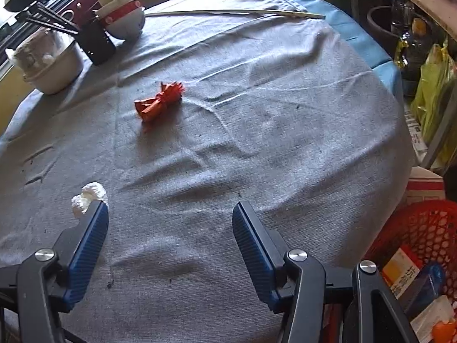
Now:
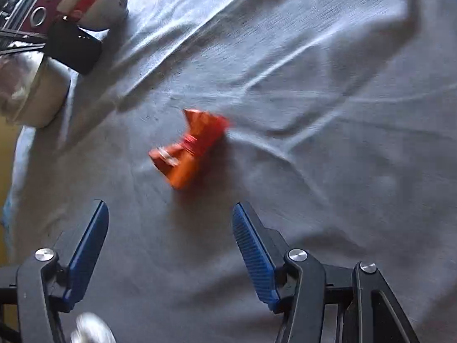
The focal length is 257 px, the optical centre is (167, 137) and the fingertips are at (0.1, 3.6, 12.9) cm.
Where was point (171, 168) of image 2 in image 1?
[144, 107]
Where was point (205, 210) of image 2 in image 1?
[158, 134]
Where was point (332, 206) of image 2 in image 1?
[232, 132]
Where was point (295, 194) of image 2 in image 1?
[212, 126]
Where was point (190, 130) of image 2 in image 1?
[161, 90]
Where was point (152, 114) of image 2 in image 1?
[140, 89]
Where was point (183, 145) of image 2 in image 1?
[156, 97]
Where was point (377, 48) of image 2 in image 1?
[283, 66]
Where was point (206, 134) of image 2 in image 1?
[170, 92]
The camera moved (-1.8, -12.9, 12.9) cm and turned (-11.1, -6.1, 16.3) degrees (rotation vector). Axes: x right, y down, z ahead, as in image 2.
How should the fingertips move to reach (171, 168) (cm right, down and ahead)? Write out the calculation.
Match in image 1: (144, 107)
Lens distortion: small
With the camera's turn undone = (144, 107) rotated by (11.1, 6.1, -16.3) degrees = (156, 60)
Disparity in y = 60 - 168 = -108 px
Pixels from centre = 60 - 137 = -77 px
Depth = (focal length * move down - pixels from centre * move ahead) / disparity = (257 * (-12.9) - (-77) * 12.9) / (-108) = (-3315.3 - (-993.3)) / (-108) = -2322 / (-108) = 21.5 cm
Right of the camera = (x - centre x) * depth / focal length = (171 - 167) * 21.5 / 257 = 0.3 cm
Down from the camera = (y - centre y) * depth / focal length = (168 - 137) * 21.5 / 257 = 2.6 cm
From the fingertips = (right, down, depth) - fingertips = (0.3, 2.6, 21.5) - (0.1, 3.6, 12.9) = (0.2, -1.0, 8.6) cm
Between the fingers? no
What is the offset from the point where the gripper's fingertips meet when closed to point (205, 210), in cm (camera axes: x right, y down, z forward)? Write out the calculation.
Match in image 1: (158, 134)
Lens distortion: small
With the camera's turn undone = (158, 134) rotated by (11.1, 6.1, -16.3) degrees = (178, 83)
Disparity in y = 83 - 210 = -127 px
Pixels from centre = 83 - 137 = -54 px
Depth = (focal length * move down - pixels from centre * move ahead) / disparity = (257 * (-12.9) - (-54) * 12.9) / (-127) = (-3315.3 - (-696.6)) / (-127) = -2618.7 / (-127) = 20.6 cm
Right of the camera ~ 3.2 cm
Down from the camera ~ 6.1 cm
From the fingertips = (right, down, depth) - fingertips = (3.2, 6.1, 20.6) - (0.1, 3.6, 12.9) = (3.1, 2.5, 7.7) cm
Between the fingers? no
